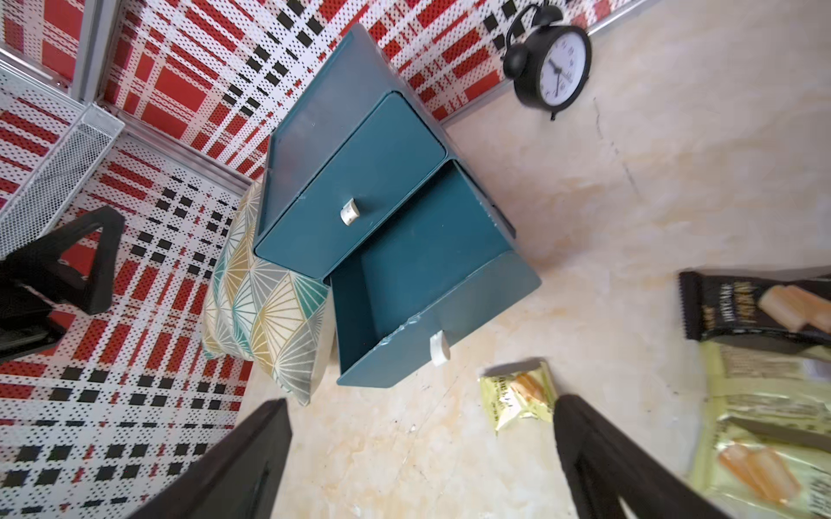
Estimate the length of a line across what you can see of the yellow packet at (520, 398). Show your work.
Actual size ~ 6.7 cm
Edges: (484, 407), (553, 390)
Size in the image = sqrt((553 - 484)**2 + (407 - 390)**2) = 71 px
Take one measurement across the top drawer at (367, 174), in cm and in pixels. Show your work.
Actual size ~ 18.6 cm
Edges: (271, 261), (424, 125)
Size in the image = sqrt((424 - 271)**2 + (261 - 125)**2) = 205 px
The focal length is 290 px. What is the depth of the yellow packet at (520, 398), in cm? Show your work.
Depth = focal length * actual size / size in the image = 290 * 6.7 / 71 = 27.4 cm
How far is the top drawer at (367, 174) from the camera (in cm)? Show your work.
Depth = focal length * actual size / size in the image = 290 * 18.6 / 205 = 26.3 cm
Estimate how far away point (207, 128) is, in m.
0.654
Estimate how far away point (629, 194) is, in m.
0.298
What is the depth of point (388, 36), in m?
0.482
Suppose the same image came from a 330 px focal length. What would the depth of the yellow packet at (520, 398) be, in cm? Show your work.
Depth = focal length * actual size / size in the image = 330 * 6.7 / 71 = 31.1 cm
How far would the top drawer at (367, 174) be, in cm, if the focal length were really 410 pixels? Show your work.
Depth = focal length * actual size / size in the image = 410 * 18.6 / 205 = 37.2 cm
